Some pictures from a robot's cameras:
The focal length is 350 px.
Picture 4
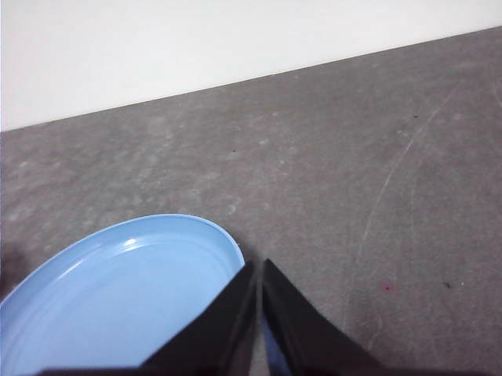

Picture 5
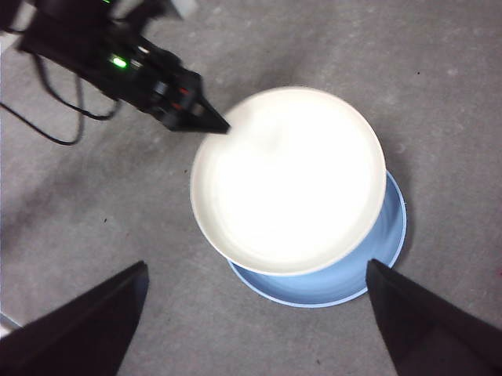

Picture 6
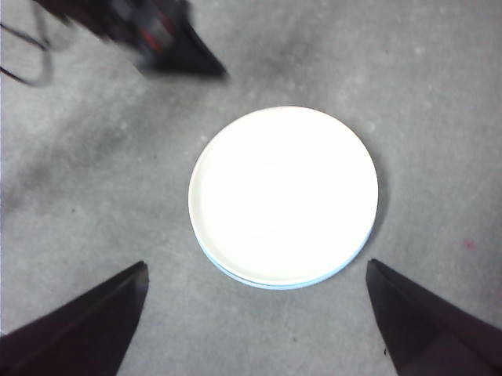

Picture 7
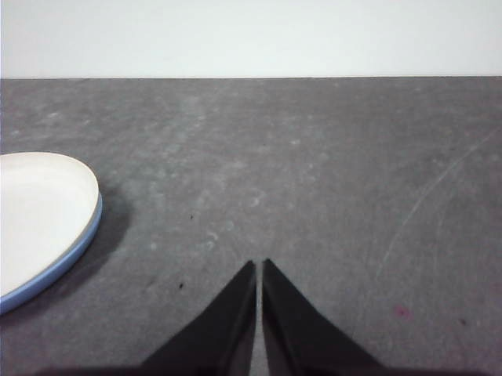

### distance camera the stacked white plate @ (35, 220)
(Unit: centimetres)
33.8

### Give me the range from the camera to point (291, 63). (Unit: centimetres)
67.8

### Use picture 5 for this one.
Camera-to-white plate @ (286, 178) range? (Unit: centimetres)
39.1

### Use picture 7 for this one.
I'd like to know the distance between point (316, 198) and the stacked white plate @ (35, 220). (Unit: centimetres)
27.2

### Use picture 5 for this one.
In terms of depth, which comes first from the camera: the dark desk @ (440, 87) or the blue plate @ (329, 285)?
blue plate

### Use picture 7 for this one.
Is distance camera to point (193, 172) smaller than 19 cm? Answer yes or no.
No

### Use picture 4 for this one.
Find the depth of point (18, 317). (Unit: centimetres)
27.4

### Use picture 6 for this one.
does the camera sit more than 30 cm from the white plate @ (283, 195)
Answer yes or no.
Yes

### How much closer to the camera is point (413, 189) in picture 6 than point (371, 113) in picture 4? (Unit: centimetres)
7.6

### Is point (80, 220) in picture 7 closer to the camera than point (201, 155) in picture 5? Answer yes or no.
Yes

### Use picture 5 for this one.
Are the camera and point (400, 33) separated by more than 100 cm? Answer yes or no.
No

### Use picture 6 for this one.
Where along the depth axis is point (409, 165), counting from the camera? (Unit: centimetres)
39.9

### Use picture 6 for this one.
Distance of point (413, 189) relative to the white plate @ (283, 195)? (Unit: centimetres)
14.2

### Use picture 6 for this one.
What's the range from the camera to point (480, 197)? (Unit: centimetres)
36.8

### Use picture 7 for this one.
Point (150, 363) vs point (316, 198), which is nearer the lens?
point (150, 363)

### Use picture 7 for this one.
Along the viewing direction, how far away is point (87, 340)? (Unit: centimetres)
23.4

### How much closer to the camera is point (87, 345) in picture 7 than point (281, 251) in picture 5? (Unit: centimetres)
12.7

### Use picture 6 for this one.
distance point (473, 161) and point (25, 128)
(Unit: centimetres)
60.7

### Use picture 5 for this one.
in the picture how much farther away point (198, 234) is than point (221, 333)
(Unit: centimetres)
6.2

